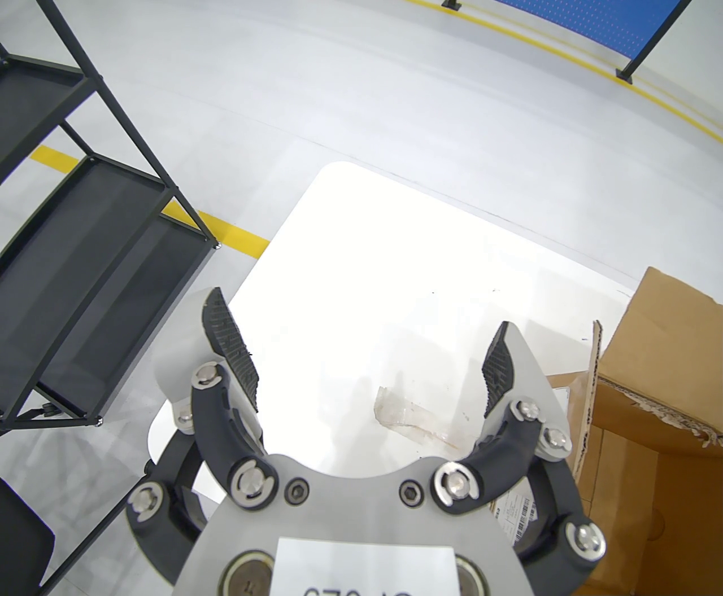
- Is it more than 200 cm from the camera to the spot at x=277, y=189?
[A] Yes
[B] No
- [B]
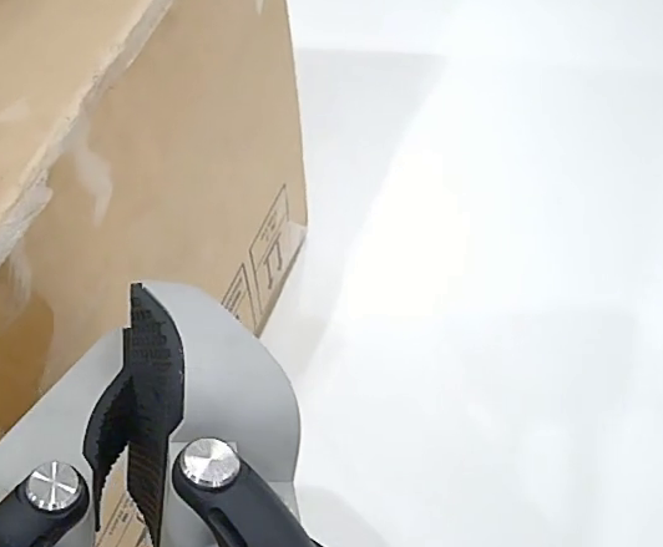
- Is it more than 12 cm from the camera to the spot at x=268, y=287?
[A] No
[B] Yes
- [B]
